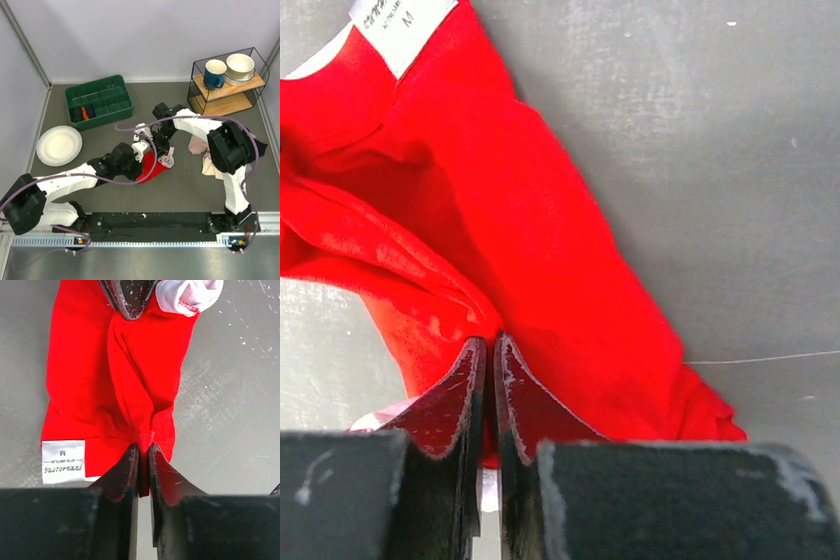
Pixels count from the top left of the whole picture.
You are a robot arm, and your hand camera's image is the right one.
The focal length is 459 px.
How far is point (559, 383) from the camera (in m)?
0.150
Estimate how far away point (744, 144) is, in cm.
13.8
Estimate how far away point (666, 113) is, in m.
0.144
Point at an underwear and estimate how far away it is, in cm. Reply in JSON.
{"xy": [515, 234], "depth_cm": 14.9}
